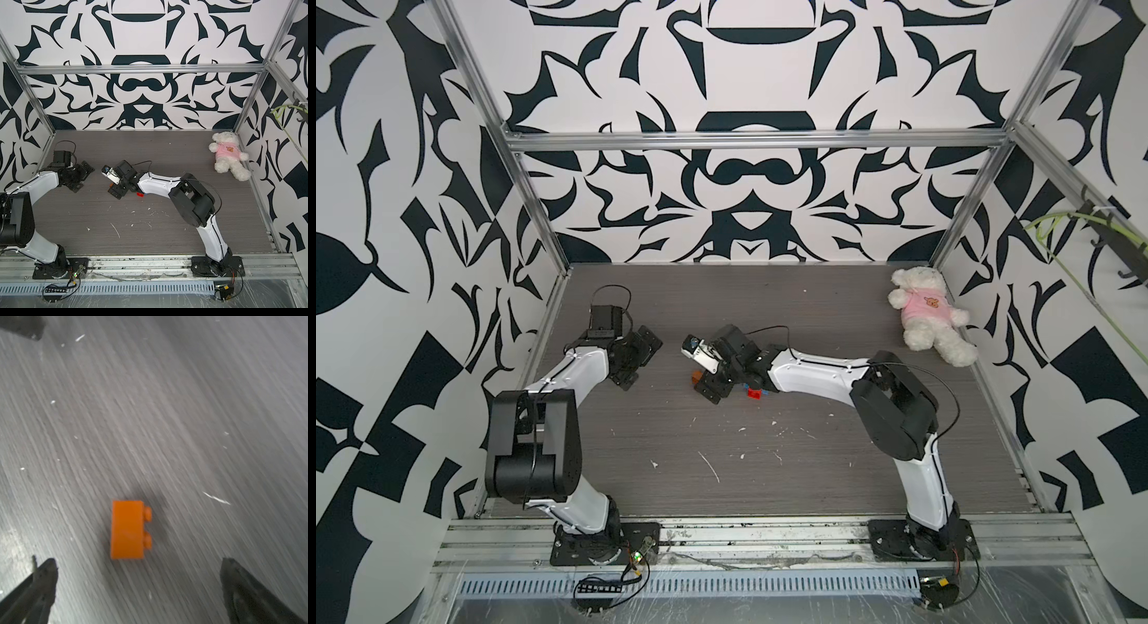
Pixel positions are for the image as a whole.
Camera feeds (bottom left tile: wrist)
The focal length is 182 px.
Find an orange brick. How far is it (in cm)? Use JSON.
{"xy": [127, 529], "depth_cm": 10.7}
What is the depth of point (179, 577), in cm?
13.2
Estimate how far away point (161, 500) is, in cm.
14.5
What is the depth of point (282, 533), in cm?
14.6
